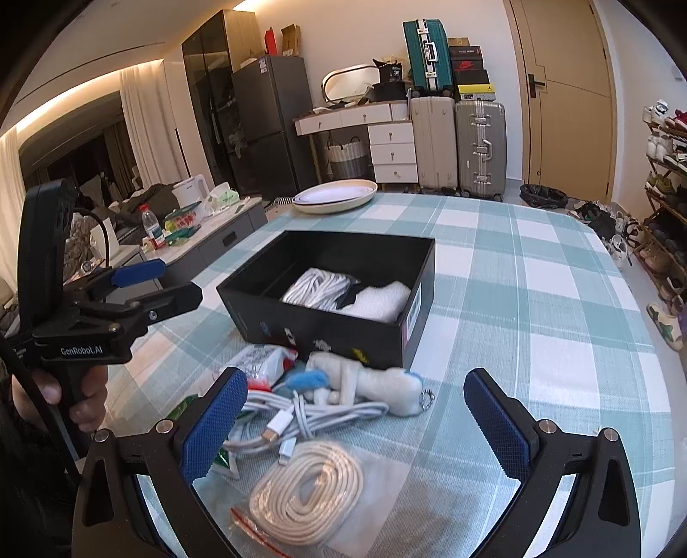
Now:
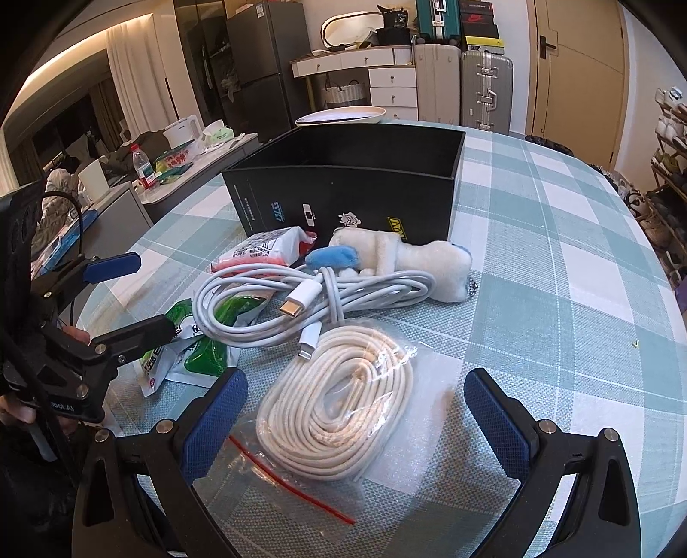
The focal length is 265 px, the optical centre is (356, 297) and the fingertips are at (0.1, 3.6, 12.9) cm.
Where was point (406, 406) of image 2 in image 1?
[358, 500]
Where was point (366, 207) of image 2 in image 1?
[335, 336]
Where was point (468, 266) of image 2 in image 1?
[417, 390]
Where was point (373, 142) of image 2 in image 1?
[351, 251]
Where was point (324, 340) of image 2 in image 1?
[297, 451]
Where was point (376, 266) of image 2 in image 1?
[340, 392]
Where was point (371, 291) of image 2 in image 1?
[333, 418]
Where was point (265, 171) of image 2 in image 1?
[253, 298]
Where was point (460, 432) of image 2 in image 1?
[402, 519]
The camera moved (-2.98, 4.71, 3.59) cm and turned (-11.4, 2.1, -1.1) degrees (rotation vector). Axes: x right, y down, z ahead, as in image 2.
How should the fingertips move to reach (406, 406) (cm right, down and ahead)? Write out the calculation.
Same point in image 1: (358, 500)
Lens distortion: too large to triangulate
Depth: about 11.5 cm
Right of the camera: about 2.3 cm
Down from the camera: about 5.1 cm
Offset = (right, down, depth) - fingertips = (2.3, 5.1, 11.5) - (0.1, 3.6, 12.9) = (2.2, 1.5, -1.4) cm
If I closed now, would that point be between the fingertips? maybe
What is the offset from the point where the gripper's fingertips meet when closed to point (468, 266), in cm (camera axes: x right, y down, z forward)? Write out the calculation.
Same point in image 1: (417, 390)
Lens distortion: too large to triangulate
Depth: about 14.2 cm
Right of the camera: about 6.4 cm
Down from the camera: about -1.8 cm
Offset = (right, down, depth) - fingertips = (6.4, -1.8, 14.2) - (0.1, 3.6, 12.9) = (6.3, -5.4, 1.3) cm
If I closed now, would that point be between the fingertips? no
